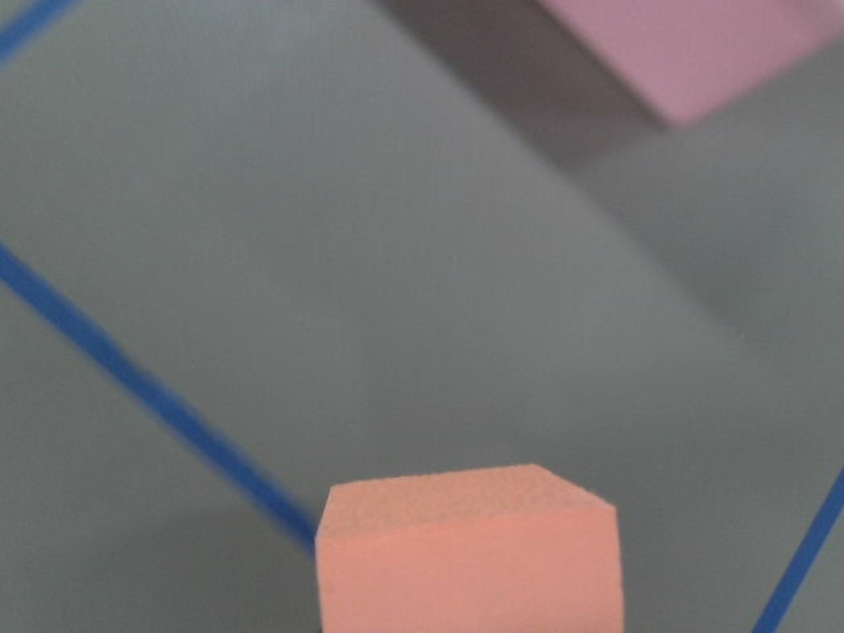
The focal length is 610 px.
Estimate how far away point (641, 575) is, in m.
0.248
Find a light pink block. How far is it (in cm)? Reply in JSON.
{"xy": [491, 550], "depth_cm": 12.8}
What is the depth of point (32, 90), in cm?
22.4
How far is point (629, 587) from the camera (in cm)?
24.7
